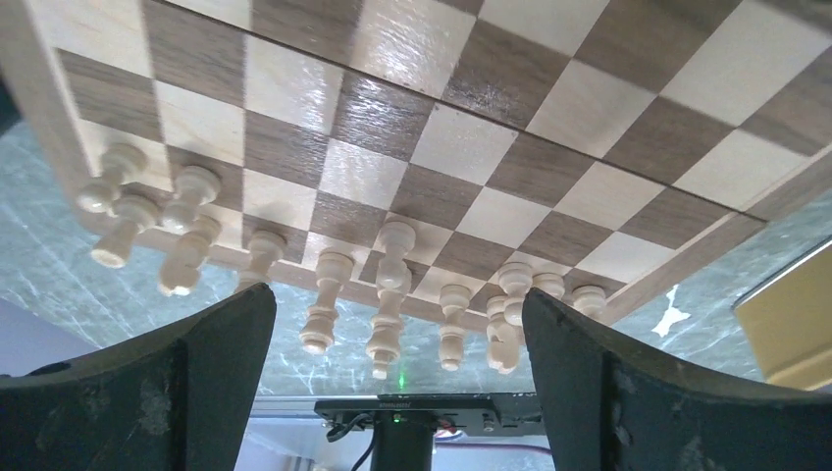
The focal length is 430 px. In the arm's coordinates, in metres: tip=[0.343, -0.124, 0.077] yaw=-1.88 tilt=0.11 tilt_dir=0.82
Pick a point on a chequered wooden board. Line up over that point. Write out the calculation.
Chequered wooden board: pixel (567, 130)
Going straight down, the gripper lands at: (411, 204)
Offset right in the image ≈ 0.053 m
Offset up in the image ≈ 0.042 m
Image right, in the arm's axes = (cos(yaw), sin(yaw)) = (cos(-1.88), sin(-1.88)) = (-0.304, -0.953)
Image up, in the arm's axes = (-sin(yaw), cos(yaw)) = (0.953, -0.304)
Move = offset right * image right + offset up * image up = 0.053 * (-0.304, -0.953) + 0.042 * (0.953, -0.304) = (0.024, -0.063) m
New position = tip + move = (0.343, -0.124) + (0.024, -0.063) = (0.367, -0.187) m
Length of the move = sqrt(0.024^2 + (-0.063)^2) = 0.067 m
Already lined up (within 0.02 m)? 0.067 >= 0.02, so no
